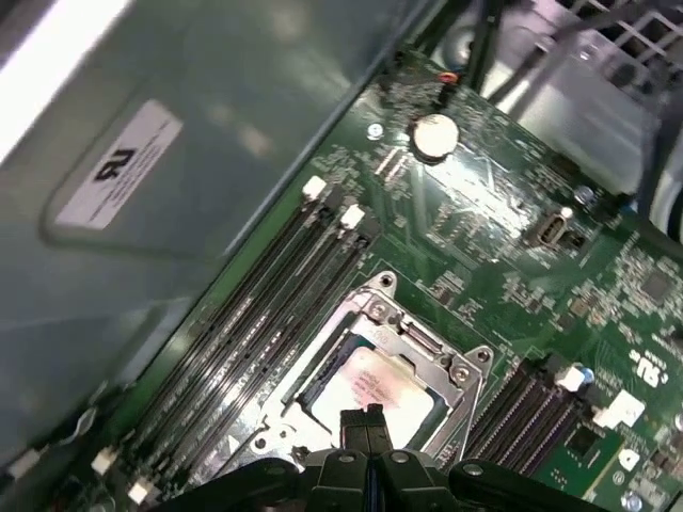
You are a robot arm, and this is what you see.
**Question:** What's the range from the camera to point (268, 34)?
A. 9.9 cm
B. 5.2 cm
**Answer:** A

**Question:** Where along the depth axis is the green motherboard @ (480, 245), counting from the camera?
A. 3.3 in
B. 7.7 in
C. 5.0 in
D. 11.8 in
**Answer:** B

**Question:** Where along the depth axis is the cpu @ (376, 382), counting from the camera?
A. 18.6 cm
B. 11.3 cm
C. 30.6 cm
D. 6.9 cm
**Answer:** A

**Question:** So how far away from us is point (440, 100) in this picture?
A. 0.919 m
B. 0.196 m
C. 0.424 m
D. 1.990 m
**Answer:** B

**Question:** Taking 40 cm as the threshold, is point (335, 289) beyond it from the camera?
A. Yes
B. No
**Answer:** B

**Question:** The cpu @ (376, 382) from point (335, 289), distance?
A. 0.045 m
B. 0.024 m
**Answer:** A

